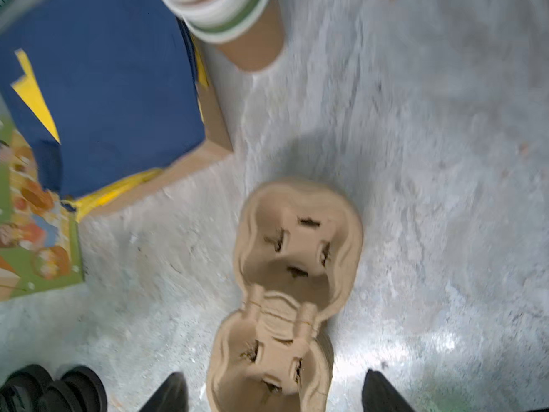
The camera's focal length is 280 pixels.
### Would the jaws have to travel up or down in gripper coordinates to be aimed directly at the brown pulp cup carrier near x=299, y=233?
The gripper should go down.

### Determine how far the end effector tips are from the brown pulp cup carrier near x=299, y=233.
Estimated at 18.8 centimeters.

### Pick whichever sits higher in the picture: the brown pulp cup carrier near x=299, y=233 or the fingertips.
In the picture, the brown pulp cup carrier near x=299, y=233 appears higher than the fingertips.

